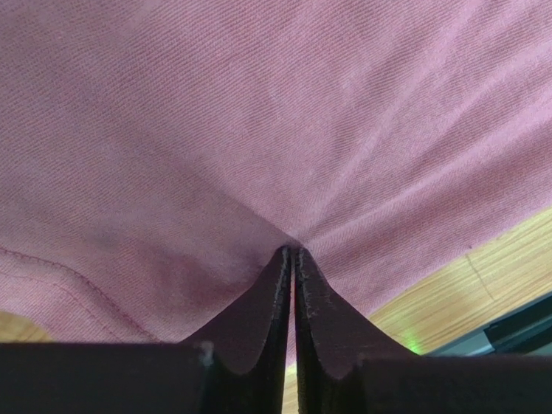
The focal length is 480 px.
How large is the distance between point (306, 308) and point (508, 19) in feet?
0.271

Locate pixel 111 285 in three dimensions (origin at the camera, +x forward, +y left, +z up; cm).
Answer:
(15.0, 5.1, -2.4)

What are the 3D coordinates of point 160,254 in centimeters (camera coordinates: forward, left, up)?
(14.5, 3.4, -1.4)

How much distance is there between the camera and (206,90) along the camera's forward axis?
0.352ft

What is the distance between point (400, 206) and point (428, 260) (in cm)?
3.4

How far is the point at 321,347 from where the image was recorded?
76mm

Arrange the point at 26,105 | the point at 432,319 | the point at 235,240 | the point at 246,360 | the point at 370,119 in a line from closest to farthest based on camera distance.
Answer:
the point at 246,360 → the point at 26,105 → the point at 370,119 → the point at 235,240 → the point at 432,319

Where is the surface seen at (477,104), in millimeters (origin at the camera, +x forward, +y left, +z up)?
(128, -55, 28)

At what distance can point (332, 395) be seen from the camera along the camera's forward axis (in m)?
0.042

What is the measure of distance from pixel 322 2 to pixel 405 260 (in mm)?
103

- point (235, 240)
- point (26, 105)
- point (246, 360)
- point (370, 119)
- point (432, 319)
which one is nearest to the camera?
point (246, 360)

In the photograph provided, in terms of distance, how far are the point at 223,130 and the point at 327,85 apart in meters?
0.027

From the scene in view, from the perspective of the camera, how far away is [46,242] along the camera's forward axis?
129 millimetres

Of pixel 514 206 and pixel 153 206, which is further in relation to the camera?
pixel 514 206

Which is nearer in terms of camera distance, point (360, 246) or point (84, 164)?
point (84, 164)

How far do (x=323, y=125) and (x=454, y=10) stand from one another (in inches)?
1.59

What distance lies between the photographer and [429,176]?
14.6 cm

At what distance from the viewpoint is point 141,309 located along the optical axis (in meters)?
0.159

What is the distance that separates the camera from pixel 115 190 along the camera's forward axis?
12.1 cm

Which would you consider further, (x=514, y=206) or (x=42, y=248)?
(x=514, y=206)

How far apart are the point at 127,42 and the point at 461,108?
0.087m

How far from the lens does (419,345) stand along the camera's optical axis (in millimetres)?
243

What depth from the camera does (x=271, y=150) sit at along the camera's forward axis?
4.89 inches
